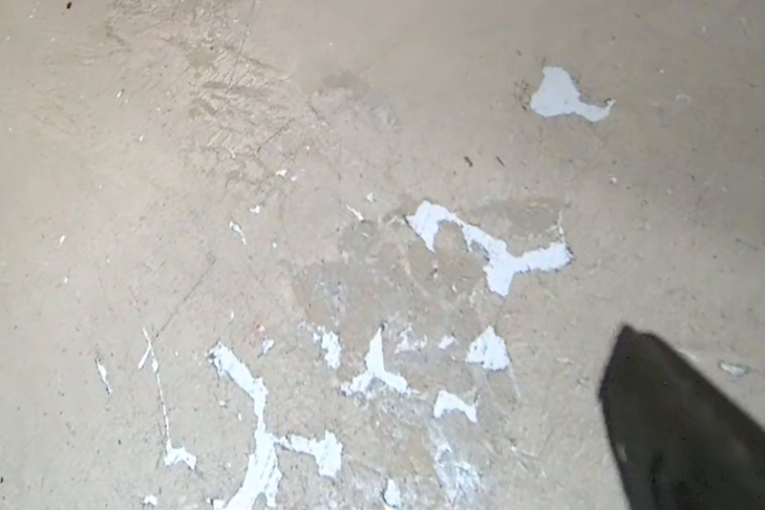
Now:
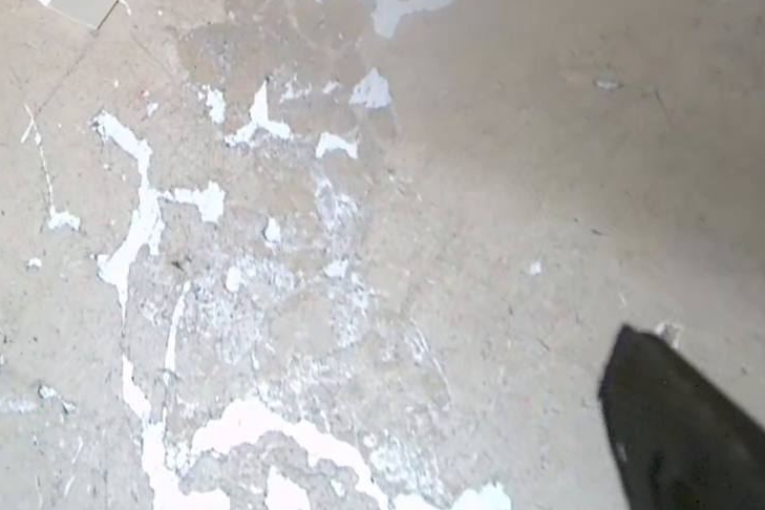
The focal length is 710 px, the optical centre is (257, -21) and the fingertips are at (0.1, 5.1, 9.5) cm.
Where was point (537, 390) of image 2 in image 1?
out of view
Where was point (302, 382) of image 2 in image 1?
out of view
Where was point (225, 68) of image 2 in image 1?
[339, 310]
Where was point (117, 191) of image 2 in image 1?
[233, 431]
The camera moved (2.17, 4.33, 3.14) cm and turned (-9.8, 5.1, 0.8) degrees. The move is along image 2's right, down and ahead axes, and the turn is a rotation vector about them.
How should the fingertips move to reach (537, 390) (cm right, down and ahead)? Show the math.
Same point in image 1: out of view, so can't triangulate
Depth ≈ 21.5 cm
Right of the camera ≈ 8.5 cm
Down from the camera ≈ 11.6 cm
Offset = (right, down, depth) - fingertips = (8.5, 11.6, 21.5) - (0.1, 5.1, 9.5) = (8.4, 6.5, 12.0) cm
Would the fingertips close on that exact spot? no
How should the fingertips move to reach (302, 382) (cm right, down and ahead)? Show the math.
Same point in image 1: out of view, so can't triangulate
Depth ≈ 24.1 cm
Right of the camera ≈ 1.5 cm
Down from the camera ≈ 12.8 cm
Offset = (right, down, depth) - fingertips = (1.5, 12.8, 24.1) - (0.1, 5.1, 9.5) = (1.4, 7.7, 14.6) cm
Would the fingertips close on that exact spot? no
